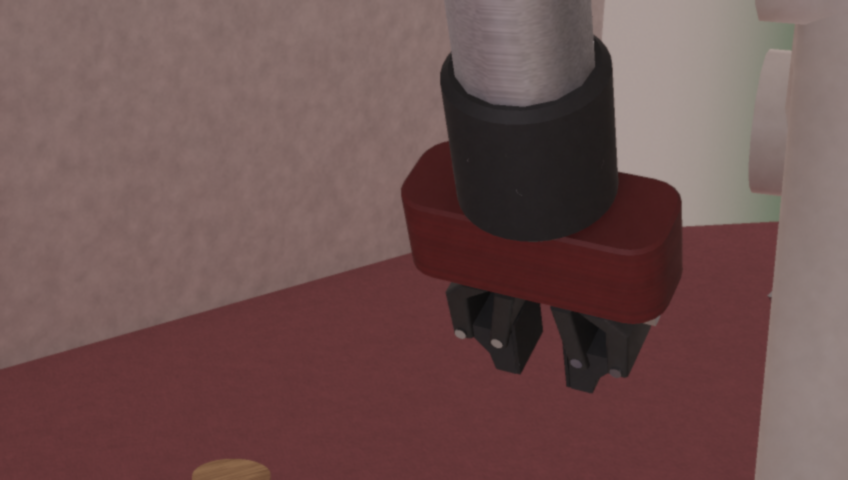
From the look of it, the spot at 693,242 is 17.9 feet from the camera.
Between the spot at 566,247 and the spot at 818,245, the one closer to the camera is the spot at 566,247.
Measured from the camera, the closer of the spot at 293,95 and the spot at 374,433 is the spot at 374,433.
Relative to the camera, the spot at 771,262 sits at a depth of 17.2 feet.
